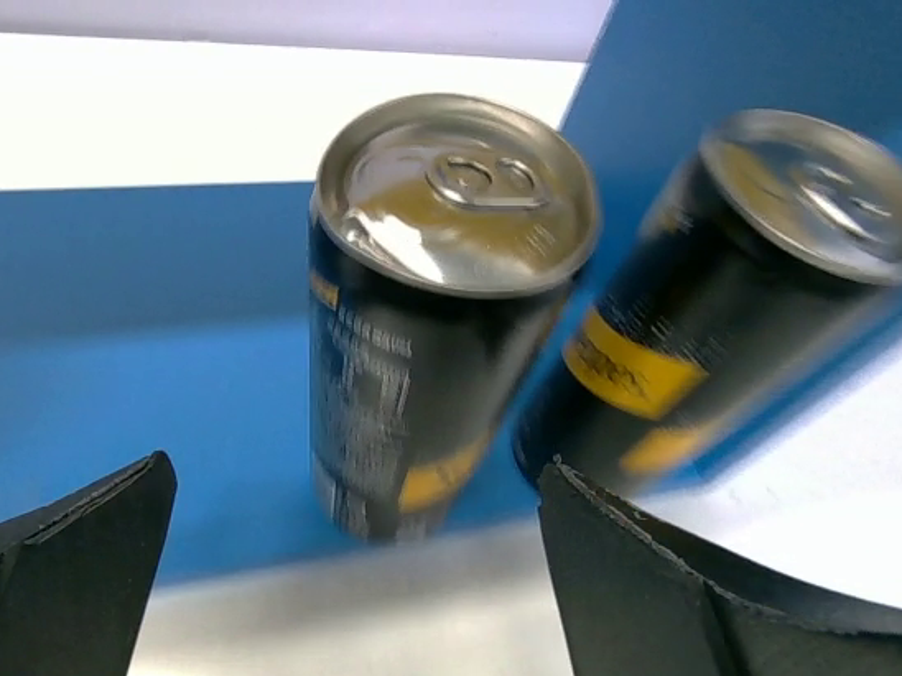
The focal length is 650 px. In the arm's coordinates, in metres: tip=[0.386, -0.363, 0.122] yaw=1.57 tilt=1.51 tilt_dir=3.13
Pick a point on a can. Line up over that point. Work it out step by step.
Can: pixel (453, 209)
Spot straight below the gripper: (305, 612)
Gap right in the picture ≈ 0.007 m
Gap up in the picture ≈ 0.025 m
Picture right, in the arm's axes = (cos(yaw), sin(yaw)) = (cos(1.57), sin(1.57)) = (0.001, 1.000)
Picture up, in the arm's axes = (-sin(yaw), cos(yaw)) = (-1.000, 0.001)
Move = gap right × picture right + gap up × picture up = 0.007 × (0.001, 1.000) + 0.025 × (-1.000, 0.001) = (-0.025, 0.007) m
Target = tip + move = (0.386, -0.363) + (-0.025, 0.007) = (0.361, -0.356) m
Length of the move = √((-0.025)² + 0.007²) = 0.026 m
Lined up already (within 0.02 m)? 0.026 ≥ 0.02, so no
